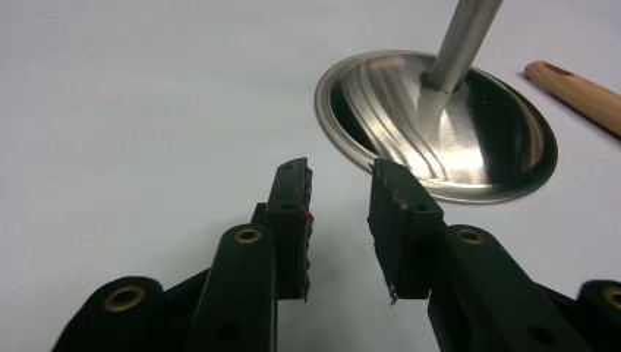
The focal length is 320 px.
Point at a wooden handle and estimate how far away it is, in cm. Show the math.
Position in the image: (596, 101)
Endpoints: (570, 106), (585, 80)
Size in pixels = sqrt((585 - 570)^2 + (106 - 80)^2) = 30 px
Actual size: about 1.9 cm
Depth = focal length * actual size / size in pixels = 320 * 1.9 / 30 = 20.3 cm
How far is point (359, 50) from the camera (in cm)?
25.0
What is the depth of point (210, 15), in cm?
27.1
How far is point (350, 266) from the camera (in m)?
0.128
